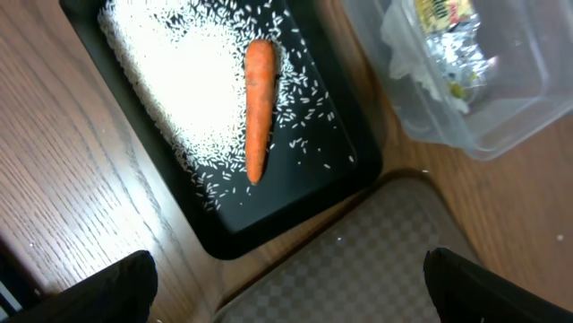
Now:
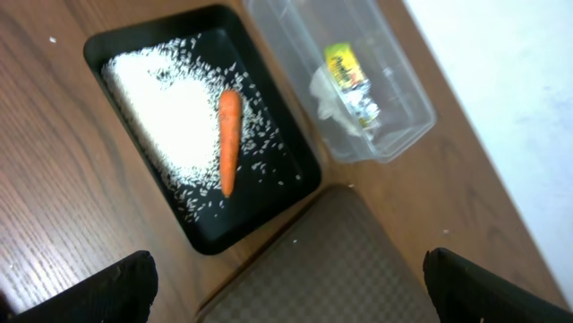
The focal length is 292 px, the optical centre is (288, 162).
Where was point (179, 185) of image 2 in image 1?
[197, 166]
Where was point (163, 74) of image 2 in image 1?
[174, 17]
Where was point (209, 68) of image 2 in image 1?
[236, 6]
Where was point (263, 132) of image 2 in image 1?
[308, 97]
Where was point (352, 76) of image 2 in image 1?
[452, 9]
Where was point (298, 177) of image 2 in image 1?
[351, 158]
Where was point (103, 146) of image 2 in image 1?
[108, 117]
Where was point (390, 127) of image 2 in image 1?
[505, 90]
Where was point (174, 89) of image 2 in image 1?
[189, 39]
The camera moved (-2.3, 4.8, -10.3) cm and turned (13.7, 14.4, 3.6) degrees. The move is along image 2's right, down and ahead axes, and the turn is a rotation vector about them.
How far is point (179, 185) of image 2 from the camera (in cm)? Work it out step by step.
Match in image 1: (197, 166)
Lens distortion: small
Corrected for the turn = (197, 166) rotated by (-13.7, -14.4, -3.6) degrees = (105, 252)
Shift in x = 105 - 179 = -74 px
Pixels from centre = 105 - 288 = -183 px
Depth = (focal length · move right - pixels from centre · move ahead) / shift = (292 · (-2.3) - (-183) · (-10.3)) / (-74) = (-671.6 - 1884.9) / (-74) = -2556.5 / (-74) = 34.5 cm
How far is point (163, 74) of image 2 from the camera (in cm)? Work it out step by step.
Match in image 1: (174, 17)
Lens distortion: small
Corrected for the turn = (174, 17) rotated by (-13.7, -14.4, -3.6) degrees = (86, 92)
Shift in x = 86 - 163 = -77 px
Pixels from centre = 86 - 288 = -202 px
Depth = (focal length · move right - pixels from centre · move ahead) / shift = (292 · (-2.3) - (-202) · (-10.3)) / (-77) = (-671.6 - 2080.6) / (-77) = -2752.2 / (-77) = 35.7 cm
